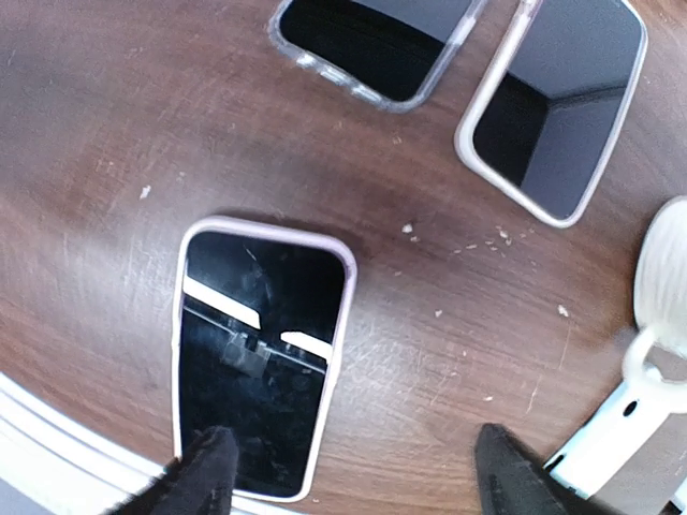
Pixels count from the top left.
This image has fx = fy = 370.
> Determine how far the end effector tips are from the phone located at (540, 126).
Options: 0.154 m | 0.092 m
0.154 m
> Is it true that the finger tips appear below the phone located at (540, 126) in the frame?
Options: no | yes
yes
